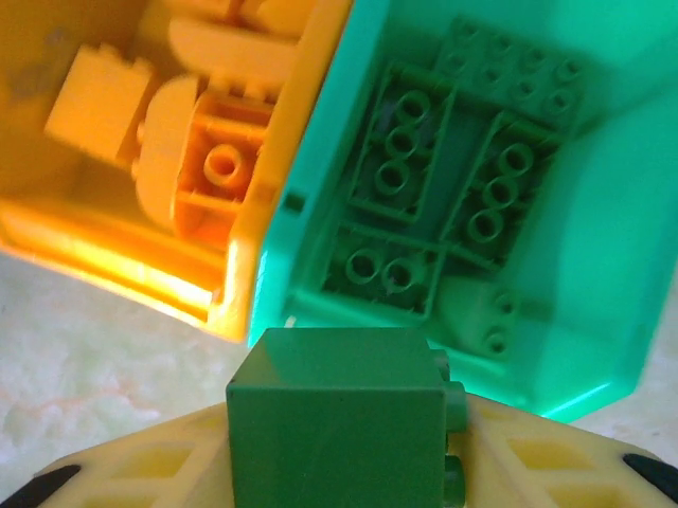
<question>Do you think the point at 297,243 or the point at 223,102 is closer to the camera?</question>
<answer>The point at 297,243</answer>
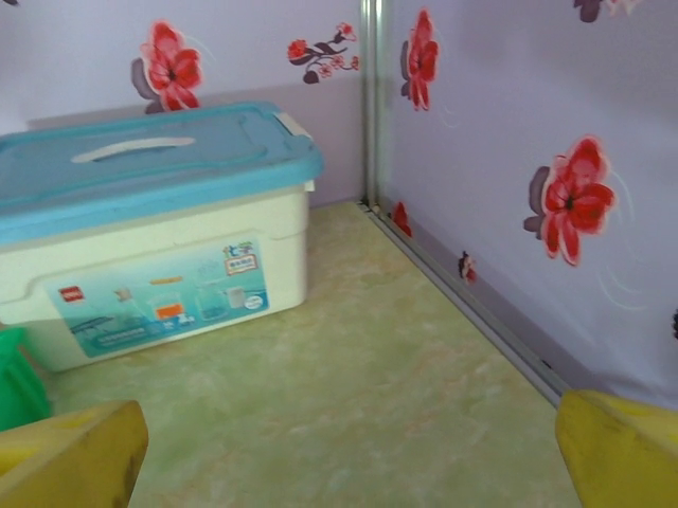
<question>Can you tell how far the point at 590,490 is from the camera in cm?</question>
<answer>Around 8.2 cm</answer>
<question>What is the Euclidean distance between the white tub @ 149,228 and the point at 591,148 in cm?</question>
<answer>Around 37.2 cm</answer>
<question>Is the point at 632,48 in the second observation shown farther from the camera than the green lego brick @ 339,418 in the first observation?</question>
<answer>Yes</answer>
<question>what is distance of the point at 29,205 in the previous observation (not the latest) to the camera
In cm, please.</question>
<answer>Around 16.3 cm</answer>
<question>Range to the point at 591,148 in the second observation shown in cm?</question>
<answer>Around 33.9 cm</answer>
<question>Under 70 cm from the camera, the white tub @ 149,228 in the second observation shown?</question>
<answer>Yes</answer>
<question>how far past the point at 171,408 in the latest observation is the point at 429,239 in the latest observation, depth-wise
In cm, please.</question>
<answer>Around 25.5 cm</answer>
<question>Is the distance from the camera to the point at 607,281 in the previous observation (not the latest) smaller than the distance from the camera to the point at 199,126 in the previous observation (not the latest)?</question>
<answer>Yes</answer>
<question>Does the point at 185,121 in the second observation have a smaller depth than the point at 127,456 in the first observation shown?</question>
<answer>No</answer>
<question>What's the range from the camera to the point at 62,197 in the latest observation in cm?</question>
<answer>Around 31.7 cm</answer>
